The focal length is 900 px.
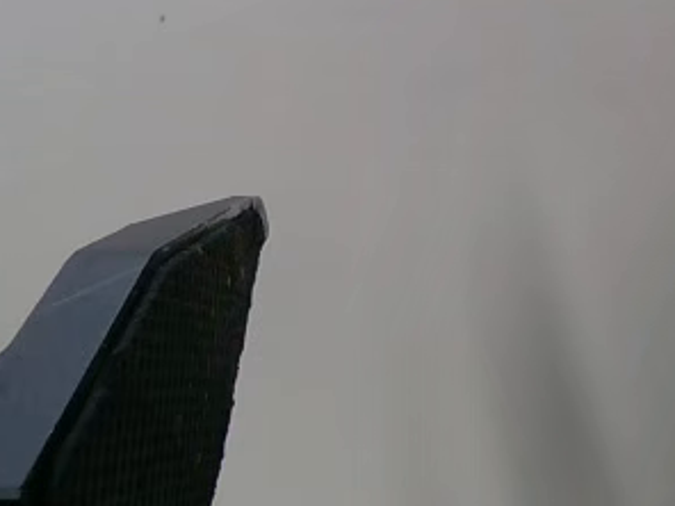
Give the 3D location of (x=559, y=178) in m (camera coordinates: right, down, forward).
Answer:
(0.053, -0.018, 0.211)

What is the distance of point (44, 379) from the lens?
66 mm

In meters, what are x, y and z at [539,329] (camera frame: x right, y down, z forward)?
(0.044, 0.017, 0.197)

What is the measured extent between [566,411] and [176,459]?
5.01 inches

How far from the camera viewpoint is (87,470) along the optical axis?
0.07 metres

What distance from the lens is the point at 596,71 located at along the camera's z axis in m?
0.22

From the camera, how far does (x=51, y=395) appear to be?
0.213 feet

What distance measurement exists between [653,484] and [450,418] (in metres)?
0.04

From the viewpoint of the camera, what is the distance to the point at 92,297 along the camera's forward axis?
7.4 cm

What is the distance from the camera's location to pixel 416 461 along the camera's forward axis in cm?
19.2

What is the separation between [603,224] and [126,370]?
155 mm

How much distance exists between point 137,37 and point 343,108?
0.07 meters

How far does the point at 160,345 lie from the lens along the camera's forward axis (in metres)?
0.07

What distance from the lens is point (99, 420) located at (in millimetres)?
65

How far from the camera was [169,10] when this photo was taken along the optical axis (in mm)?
267

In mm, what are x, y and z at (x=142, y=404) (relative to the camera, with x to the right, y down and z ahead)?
(-14, 11, 72)
